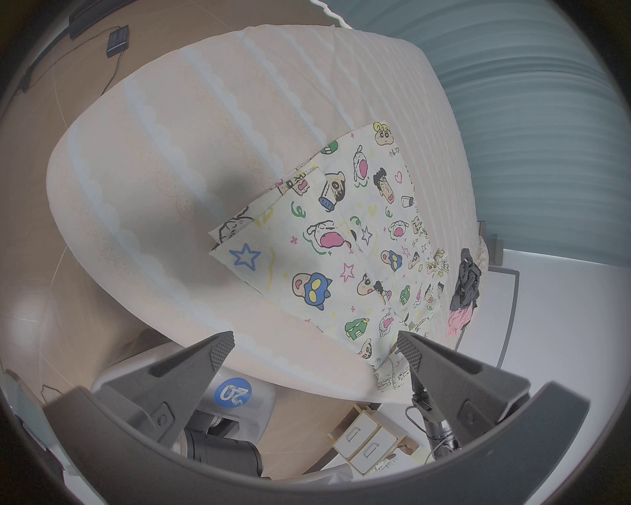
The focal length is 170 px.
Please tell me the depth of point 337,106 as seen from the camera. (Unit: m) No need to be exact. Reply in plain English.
The depth is 0.20 meters.
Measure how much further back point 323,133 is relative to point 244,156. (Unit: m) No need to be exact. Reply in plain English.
by 0.05 meters
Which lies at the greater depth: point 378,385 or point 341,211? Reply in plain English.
Point 378,385 is further away.
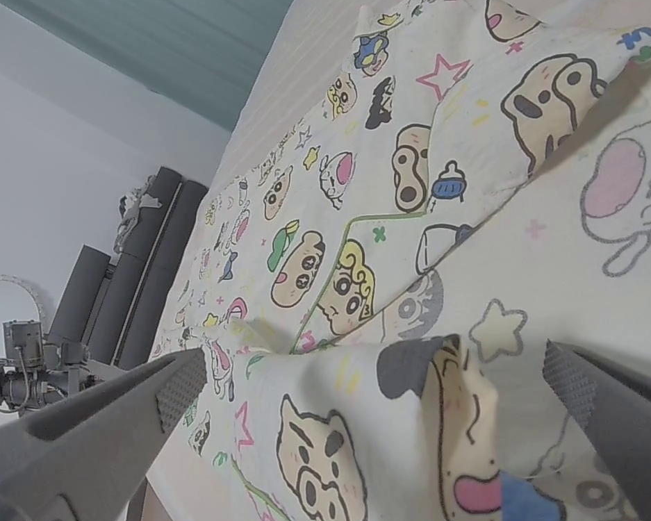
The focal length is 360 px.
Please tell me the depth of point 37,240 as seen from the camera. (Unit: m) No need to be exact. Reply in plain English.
The depth is 1.91 meters.
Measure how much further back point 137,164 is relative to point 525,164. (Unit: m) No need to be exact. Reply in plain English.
by 2.08 meters
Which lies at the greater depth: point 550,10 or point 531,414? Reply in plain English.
Point 550,10 is further away.
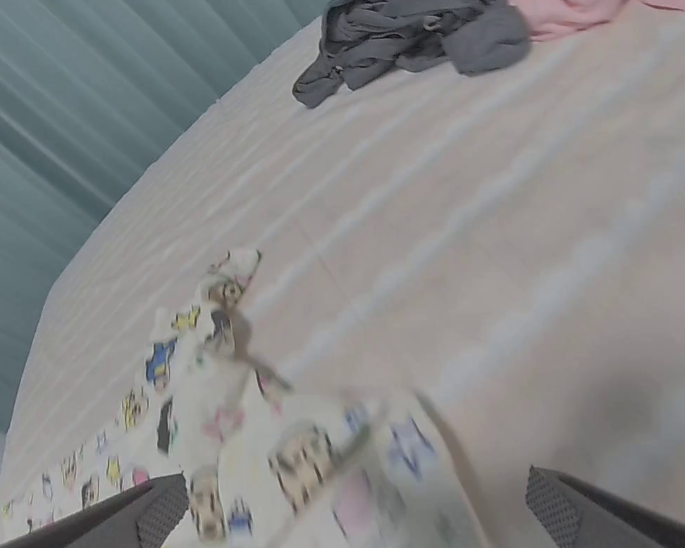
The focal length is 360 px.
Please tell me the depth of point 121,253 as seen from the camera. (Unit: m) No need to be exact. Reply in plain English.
The depth is 0.65 meters.
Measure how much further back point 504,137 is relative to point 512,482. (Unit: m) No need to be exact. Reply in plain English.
by 0.11 meters
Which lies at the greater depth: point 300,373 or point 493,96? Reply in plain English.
Point 493,96 is further away.
